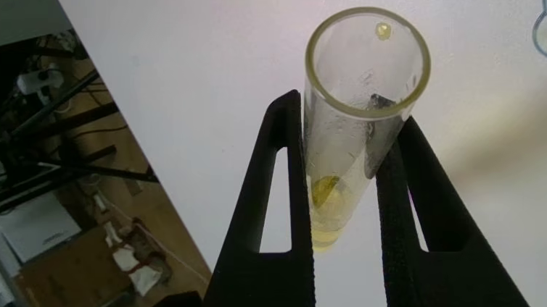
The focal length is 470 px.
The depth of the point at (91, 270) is 90.4 in.
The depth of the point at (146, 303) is 104.8 in.
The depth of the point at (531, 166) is 8.8 in.
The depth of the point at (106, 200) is 100.1 in.
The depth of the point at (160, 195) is 84.0 in.
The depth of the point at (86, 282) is 89.3 in.
